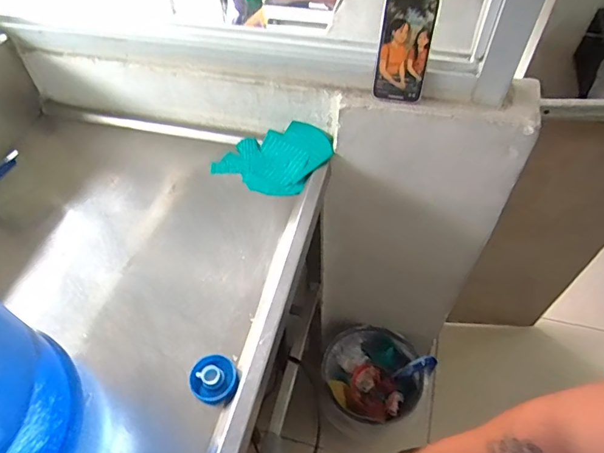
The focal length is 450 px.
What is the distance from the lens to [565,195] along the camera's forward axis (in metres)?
0.94

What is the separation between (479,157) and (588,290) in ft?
3.21

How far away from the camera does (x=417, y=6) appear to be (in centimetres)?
60.2

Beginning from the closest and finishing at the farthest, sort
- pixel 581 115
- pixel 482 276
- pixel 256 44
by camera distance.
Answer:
pixel 256 44 < pixel 581 115 < pixel 482 276

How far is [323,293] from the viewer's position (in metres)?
1.07

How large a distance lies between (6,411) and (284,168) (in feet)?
1.65

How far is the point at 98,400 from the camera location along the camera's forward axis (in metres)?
0.54

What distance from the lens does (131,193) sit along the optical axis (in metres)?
0.77

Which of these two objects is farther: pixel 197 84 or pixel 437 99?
pixel 197 84

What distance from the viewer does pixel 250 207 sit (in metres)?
0.72

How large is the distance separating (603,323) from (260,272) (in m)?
1.23

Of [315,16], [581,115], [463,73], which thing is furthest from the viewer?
[315,16]

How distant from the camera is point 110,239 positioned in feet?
2.24

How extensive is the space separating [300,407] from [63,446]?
83.1cm

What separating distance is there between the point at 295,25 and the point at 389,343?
3.323 feet

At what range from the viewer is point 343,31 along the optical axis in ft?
3.15

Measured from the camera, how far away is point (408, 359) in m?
1.13

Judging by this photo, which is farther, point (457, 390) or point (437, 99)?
point (457, 390)

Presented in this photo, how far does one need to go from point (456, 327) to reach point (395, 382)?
0.37 m

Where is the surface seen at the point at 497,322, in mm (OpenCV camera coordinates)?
(589, 290, 1356)

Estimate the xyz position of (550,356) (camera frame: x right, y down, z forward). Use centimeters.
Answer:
(74.2, 39.0, 134.6)

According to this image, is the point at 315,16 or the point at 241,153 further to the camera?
the point at 315,16

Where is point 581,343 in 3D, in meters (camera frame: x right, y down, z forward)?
(0.852, 0.357, 1.379)
